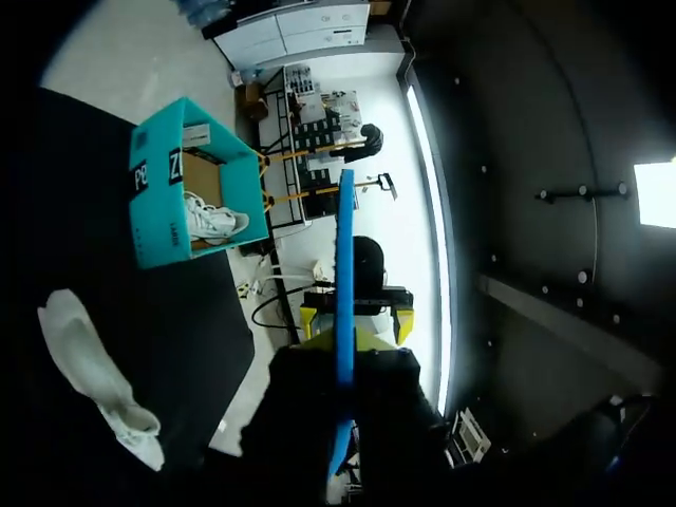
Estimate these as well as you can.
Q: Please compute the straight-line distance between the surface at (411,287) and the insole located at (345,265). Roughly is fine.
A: 11 ft
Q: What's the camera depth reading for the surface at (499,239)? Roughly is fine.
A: 9 ft
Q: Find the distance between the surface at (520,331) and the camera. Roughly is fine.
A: 7 ft
